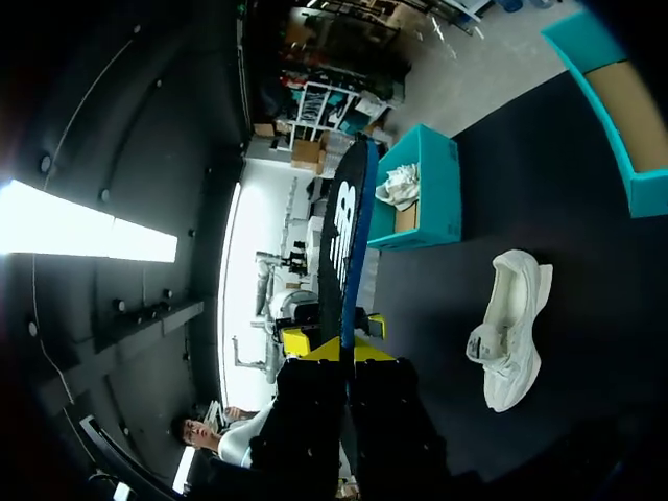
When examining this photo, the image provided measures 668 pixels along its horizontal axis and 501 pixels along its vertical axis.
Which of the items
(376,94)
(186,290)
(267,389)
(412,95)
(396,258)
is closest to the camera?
(396,258)

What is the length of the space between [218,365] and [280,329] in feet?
17.471

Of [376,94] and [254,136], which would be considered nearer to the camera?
[376,94]

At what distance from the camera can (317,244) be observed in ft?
6.965

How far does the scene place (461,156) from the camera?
0.501 metres

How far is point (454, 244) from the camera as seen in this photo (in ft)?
1.700

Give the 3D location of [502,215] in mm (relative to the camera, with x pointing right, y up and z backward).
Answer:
(325, 88, -375)

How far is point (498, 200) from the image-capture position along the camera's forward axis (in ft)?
1.267

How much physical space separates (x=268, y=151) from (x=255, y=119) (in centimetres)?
90.5

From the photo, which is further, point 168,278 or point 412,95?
point 168,278

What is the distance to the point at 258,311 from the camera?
1.510m

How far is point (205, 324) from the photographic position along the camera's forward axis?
3989mm

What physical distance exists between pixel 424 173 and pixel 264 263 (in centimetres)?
147.8

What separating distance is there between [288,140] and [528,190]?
520.4 cm

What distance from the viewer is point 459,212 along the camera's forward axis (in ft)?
1.629

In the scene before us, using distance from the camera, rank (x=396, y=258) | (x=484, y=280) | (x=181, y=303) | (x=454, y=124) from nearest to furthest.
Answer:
(x=484, y=280) → (x=396, y=258) → (x=454, y=124) → (x=181, y=303)

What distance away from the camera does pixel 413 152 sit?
0.601 meters

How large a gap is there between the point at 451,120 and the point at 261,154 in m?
4.300

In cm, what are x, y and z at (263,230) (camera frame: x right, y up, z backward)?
(-183.7, 58.0, -446.7)

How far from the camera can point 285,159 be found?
4.580m

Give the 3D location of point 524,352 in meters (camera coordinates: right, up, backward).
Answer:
(0.261, -0.142, -0.224)

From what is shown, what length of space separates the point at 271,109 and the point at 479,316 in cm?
376.1

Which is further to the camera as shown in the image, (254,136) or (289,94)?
(254,136)
